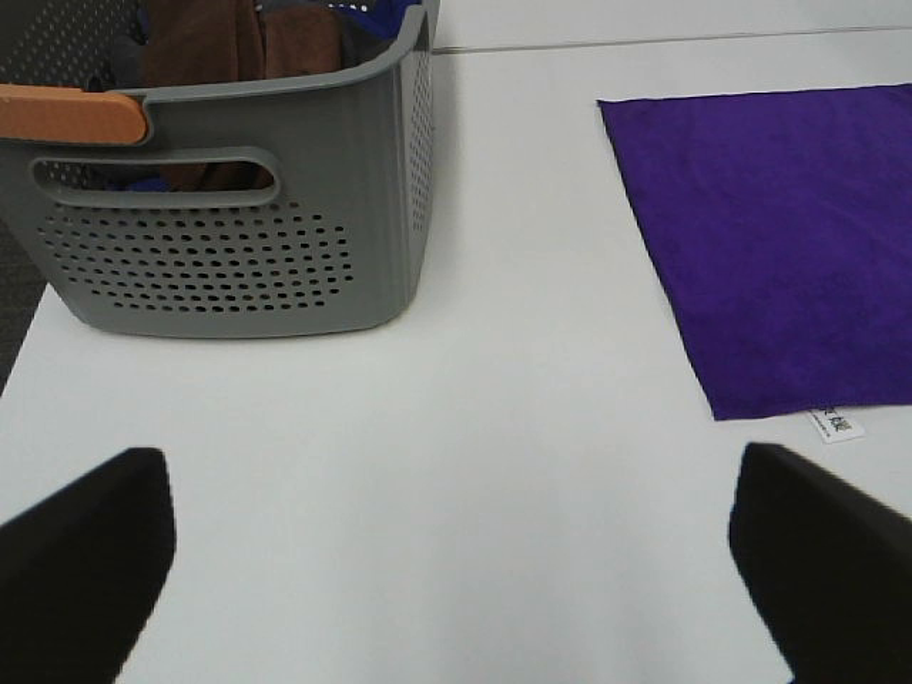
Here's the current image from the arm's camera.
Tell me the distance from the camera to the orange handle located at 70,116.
About 31.0cm.
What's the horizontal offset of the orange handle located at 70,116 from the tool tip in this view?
Should be 16.4cm to the left.
